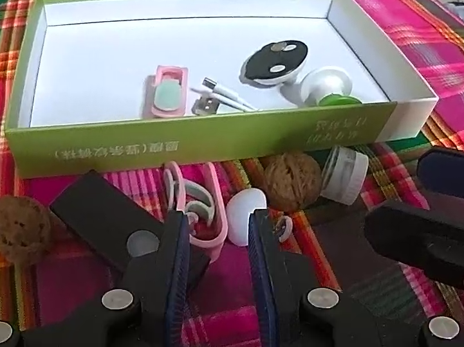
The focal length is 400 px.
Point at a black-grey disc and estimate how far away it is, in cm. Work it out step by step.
Location: (274, 62)
Edge pixels: (241, 68), (305, 59)
Size in pixels = √((305 − 241)² + (68 − 59)²) = 65 px
Actual size ≈ 4.2 cm
Distance = focal length × actual size ÷ size in pixels = 400 × 4.2 ÷ 65 = 25.8 cm
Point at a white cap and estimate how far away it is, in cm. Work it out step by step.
Location: (342, 173)
Edge pixels: (334, 201), (352, 148)
Size in pixels = √((352 − 334)² + (201 − 148)²) = 56 px
Actual size ≈ 2.8 cm
Distance = focal length × actual size ÷ size in pixels = 400 × 2.8 ÷ 56 = 20.0 cm
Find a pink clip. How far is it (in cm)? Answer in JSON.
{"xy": [168, 98], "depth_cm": 20.5}
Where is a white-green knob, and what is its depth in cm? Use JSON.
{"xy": [324, 84], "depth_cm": 22.6}
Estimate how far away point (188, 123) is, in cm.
18.0
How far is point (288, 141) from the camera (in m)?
0.208
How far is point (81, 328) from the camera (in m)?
0.068
